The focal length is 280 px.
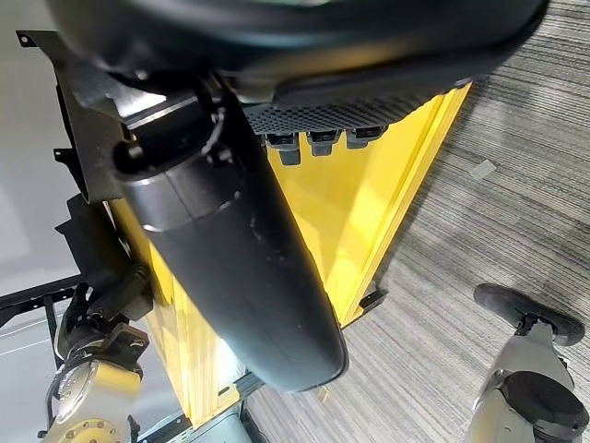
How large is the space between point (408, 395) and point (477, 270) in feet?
1.614

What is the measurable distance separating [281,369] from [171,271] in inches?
1.72

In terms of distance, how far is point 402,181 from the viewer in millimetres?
422

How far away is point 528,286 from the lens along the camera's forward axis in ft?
1.884

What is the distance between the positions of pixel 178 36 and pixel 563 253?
0.710 m

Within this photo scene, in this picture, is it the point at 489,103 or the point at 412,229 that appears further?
the point at 412,229

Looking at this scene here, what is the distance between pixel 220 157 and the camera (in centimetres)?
5.2

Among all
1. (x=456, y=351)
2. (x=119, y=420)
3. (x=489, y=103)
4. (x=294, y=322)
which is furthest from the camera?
(x=456, y=351)

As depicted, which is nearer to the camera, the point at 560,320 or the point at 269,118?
the point at 269,118

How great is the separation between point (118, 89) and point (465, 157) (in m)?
0.691

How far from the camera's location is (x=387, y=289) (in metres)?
0.836

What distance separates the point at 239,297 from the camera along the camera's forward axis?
0.217 ft

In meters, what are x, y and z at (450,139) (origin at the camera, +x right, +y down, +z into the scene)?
(0.341, -0.197, 0.613)

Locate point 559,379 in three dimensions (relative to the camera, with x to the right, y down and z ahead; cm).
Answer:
(34.1, 19.3, 35.6)

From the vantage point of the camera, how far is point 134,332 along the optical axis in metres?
0.370

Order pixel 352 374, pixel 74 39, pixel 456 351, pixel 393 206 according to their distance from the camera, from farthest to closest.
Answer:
pixel 352 374, pixel 456 351, pixel 393 206, pixel 74 39

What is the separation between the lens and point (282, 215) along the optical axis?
2.52 inches

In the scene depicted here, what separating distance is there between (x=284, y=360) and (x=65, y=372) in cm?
35.3

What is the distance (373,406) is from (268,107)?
120.5 cm

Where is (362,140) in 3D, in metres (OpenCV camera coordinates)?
(0.028, -0.037, 0.116)

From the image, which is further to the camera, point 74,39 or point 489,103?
point 489,103

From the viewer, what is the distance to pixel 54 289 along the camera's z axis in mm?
678

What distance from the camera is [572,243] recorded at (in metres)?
0.507
